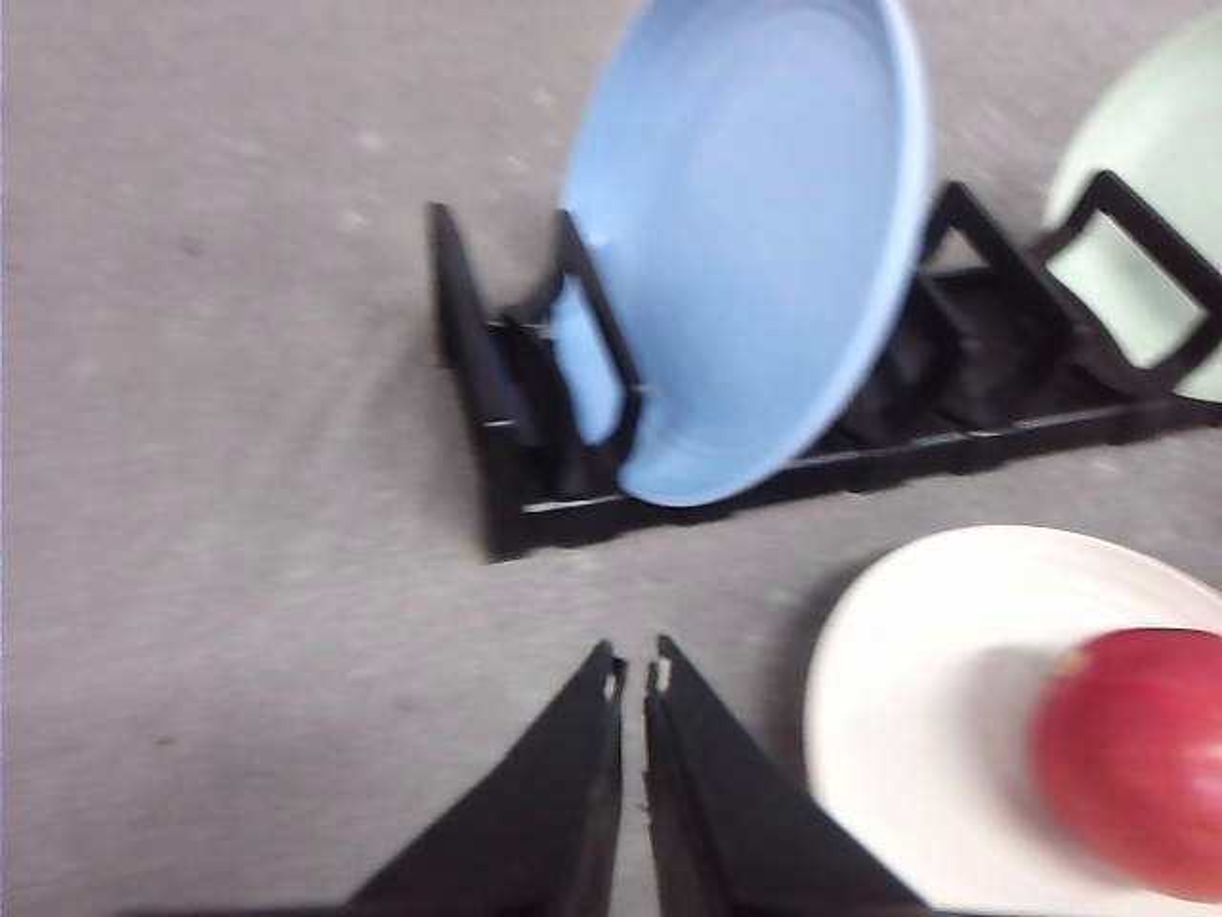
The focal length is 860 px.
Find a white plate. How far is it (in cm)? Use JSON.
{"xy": [936, 650], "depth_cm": 32.8}
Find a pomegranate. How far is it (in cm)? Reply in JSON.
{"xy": [1127, 726], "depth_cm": 25.1}
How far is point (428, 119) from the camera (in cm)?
52.7
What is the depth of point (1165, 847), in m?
0.238
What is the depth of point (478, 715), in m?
0.296
